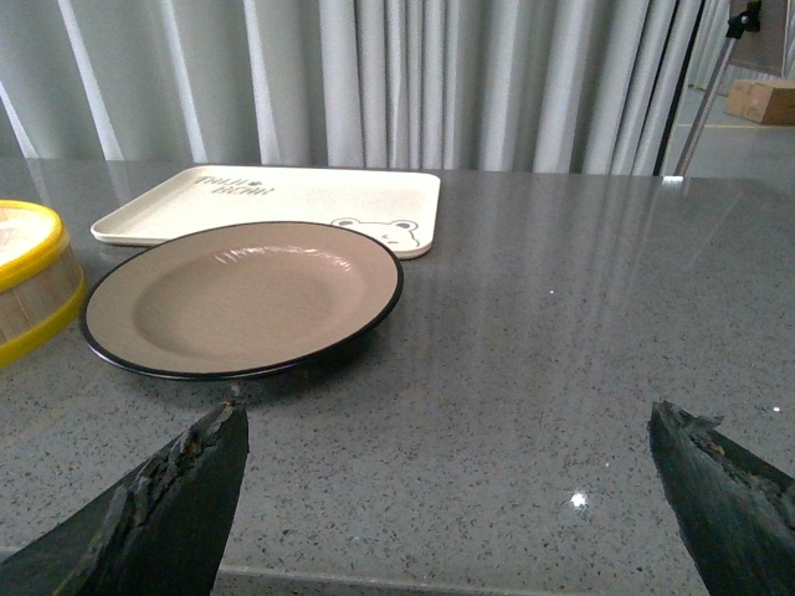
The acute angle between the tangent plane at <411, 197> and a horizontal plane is 1 deg.
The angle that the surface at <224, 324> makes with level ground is 4 deg.
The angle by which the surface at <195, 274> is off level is 30 deg.
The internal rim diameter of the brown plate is 204 mm.
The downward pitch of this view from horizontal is 30 deg.
